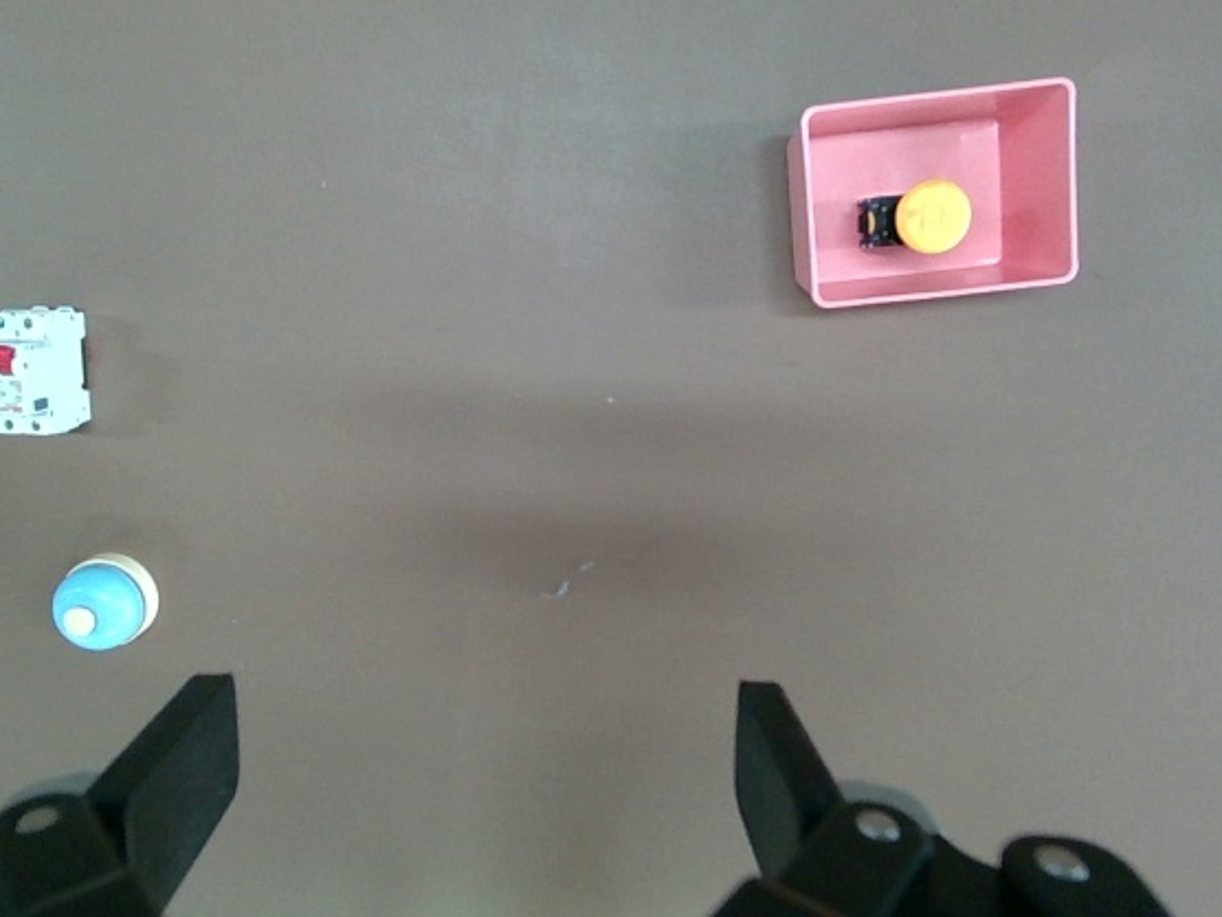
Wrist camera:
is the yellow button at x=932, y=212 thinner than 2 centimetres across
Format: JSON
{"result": false}
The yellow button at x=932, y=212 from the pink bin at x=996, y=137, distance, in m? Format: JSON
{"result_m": 0.116}
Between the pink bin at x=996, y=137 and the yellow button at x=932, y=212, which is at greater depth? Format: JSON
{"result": "pink bin"}
